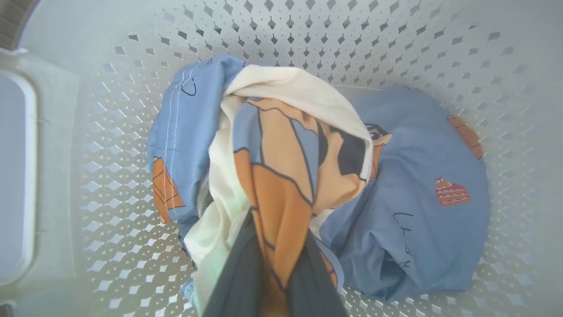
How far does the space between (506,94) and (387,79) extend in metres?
0.07

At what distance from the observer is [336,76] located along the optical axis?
171mm

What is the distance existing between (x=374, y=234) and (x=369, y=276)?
3.2 centimetres

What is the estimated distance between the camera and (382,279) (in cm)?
14.0

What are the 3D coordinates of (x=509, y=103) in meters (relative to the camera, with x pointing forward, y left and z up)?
(0.106, -0.119, 0.027)

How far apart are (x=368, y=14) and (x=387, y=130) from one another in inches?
2.92

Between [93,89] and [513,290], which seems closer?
[513,290]

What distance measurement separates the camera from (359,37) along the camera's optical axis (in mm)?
134

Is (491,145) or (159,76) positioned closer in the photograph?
(491,145)

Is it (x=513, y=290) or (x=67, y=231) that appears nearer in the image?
(x=513, y=290)

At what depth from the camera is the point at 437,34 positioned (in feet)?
0.38

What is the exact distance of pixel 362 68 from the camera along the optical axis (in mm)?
158

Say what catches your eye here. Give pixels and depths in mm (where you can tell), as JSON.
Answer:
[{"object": "cream-and-orange garment", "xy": [282, 149]}, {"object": "blue garment", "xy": [418, 220], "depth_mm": 133}]

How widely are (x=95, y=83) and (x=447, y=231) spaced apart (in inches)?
9.51

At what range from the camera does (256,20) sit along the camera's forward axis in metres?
0.12

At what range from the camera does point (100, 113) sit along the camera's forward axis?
5.73 inches

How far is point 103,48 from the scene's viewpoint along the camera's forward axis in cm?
12.2

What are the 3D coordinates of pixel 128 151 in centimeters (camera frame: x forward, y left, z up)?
(15.6, 11.1, 0.3)
